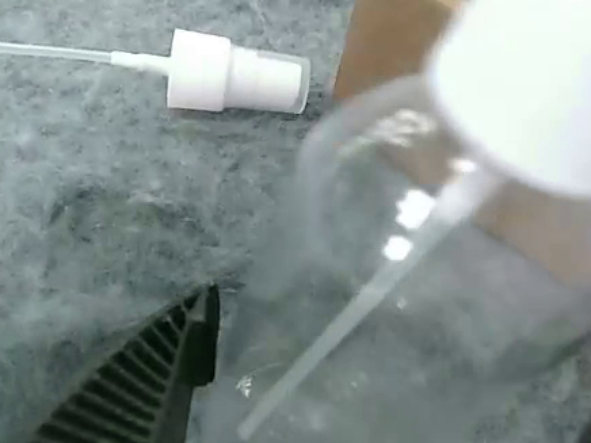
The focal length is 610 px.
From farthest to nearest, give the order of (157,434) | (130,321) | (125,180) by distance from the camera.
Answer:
(125,180) → (130,321) → (157,434)

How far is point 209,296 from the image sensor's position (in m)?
0.12

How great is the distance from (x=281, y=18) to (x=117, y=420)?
0.551 ft

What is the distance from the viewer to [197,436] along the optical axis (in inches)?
5.51

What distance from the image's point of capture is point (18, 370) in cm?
14.2

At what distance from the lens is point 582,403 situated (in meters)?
0.16

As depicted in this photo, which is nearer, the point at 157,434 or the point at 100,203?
the point at 157,434

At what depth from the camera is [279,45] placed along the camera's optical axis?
0.21 m

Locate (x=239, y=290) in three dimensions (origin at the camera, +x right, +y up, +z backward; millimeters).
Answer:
(-15, -18, -159)

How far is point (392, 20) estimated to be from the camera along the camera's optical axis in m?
0.16

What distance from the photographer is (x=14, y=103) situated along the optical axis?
183 millimetres

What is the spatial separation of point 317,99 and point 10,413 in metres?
0.12

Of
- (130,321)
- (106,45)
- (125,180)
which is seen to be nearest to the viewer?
(130,321)

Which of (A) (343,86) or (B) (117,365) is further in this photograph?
(A) (343,86)

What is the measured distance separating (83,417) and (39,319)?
6.9 cm

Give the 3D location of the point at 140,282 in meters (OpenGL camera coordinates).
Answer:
(-0.040, -0.016, -0.156)

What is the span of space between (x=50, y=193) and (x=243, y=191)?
0.05m

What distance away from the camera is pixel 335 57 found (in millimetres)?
212

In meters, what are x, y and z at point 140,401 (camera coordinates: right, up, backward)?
(-0.023, -0.027, -0.093)

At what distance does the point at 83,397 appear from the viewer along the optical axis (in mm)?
90

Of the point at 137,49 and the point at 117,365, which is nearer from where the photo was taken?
the point at 117,365
